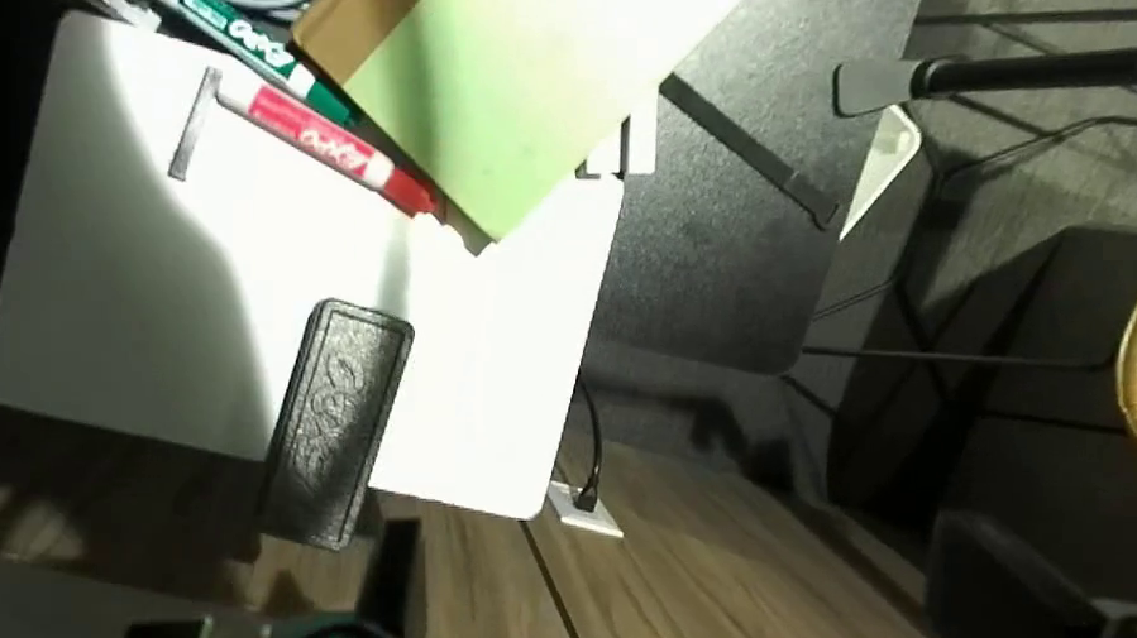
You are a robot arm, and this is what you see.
Query: What is the depth value of the green marker located at (252, 49)?
A. 45.8cm
B. 22.5cm
C. 11.0cm
D. 93.4cm
Result: A
Query: I'd like to know the width of the black eraser located at (337, 428).
A. 5.2cm
B. 8.3cm
C. 13.3cm
Result: A
Query: I'm wondering how far the green book located at (517, 113) is from the white panel located at (492, 416).
A. 26.2cm
B. 15.7cm
Result: B
Query: The black eraser located at (337, 428) length?
A. 6.2cm
B. 12.6cm
Result: B
